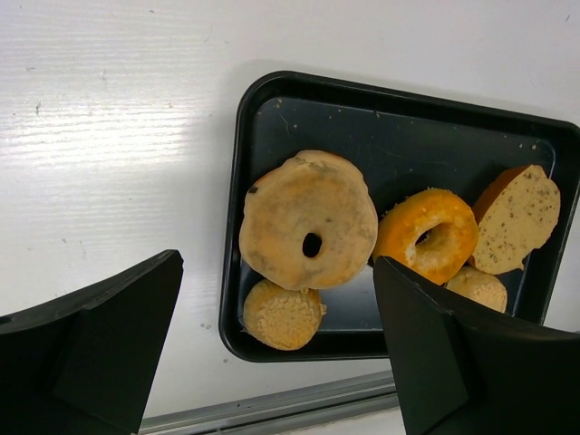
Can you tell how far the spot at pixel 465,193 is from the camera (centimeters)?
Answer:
Somewhere near 34.4 cm.
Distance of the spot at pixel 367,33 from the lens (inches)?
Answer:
The camera is 11.3 in from the spot at pixel 367,33.
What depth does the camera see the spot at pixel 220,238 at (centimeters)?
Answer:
Looks like 29.8 cm.
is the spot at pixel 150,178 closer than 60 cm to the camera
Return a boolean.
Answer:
true
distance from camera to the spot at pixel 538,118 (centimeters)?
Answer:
Its depth is about 32.0 cm.
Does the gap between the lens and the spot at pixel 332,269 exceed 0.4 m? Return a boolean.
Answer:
false
